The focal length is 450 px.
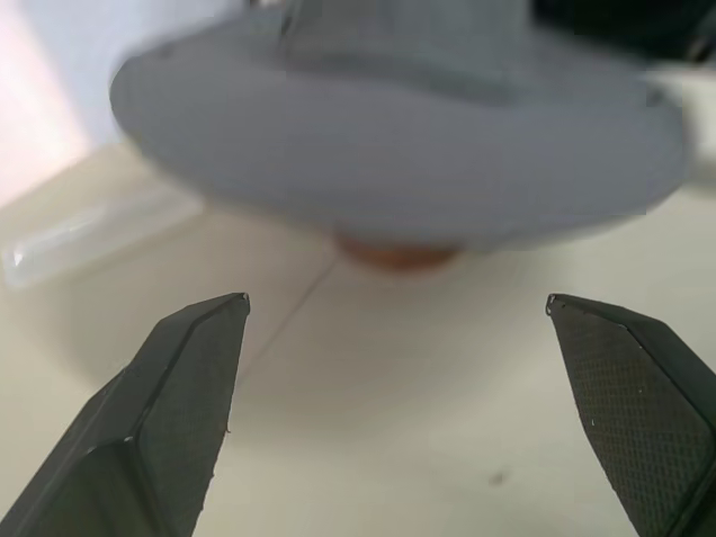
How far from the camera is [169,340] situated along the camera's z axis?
7.1cm

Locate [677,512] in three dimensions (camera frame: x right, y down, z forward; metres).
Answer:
(0.045, 0.035, 0.062)

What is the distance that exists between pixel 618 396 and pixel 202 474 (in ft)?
0.24

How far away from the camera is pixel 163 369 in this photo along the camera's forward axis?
0.212ft

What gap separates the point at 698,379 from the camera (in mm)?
63

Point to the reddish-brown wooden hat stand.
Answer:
(396, 252)

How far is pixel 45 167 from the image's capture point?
50.1 cm

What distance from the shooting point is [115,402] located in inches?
2.38

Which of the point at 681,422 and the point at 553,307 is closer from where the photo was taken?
the point at 681,422

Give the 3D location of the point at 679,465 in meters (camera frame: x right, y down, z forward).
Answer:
(0.046, 0.028, 0.062)

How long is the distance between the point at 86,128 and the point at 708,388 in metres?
0.62

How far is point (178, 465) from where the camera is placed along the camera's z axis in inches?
2.56

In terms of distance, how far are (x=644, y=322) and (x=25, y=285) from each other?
0.44m

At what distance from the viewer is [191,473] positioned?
0.228 ft

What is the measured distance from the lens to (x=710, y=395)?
61mm
